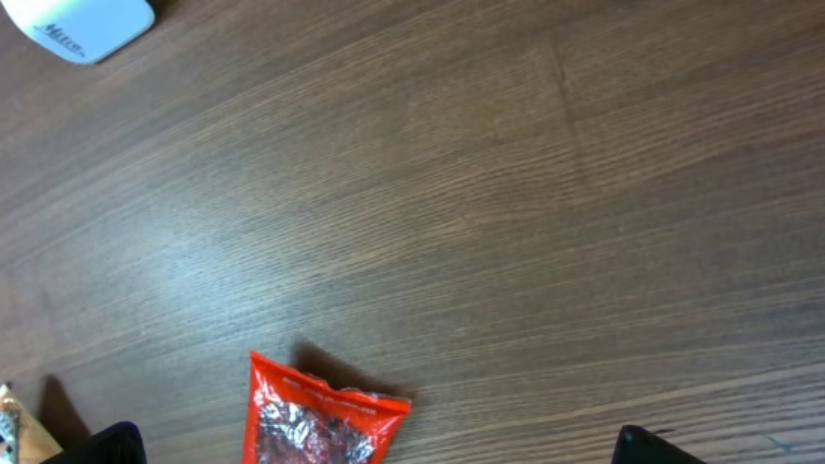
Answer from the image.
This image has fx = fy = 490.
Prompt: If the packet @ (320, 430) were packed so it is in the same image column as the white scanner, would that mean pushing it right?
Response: no

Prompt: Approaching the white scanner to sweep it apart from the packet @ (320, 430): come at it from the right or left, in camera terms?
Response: right

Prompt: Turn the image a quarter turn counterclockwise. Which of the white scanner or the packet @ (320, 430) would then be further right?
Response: the packet

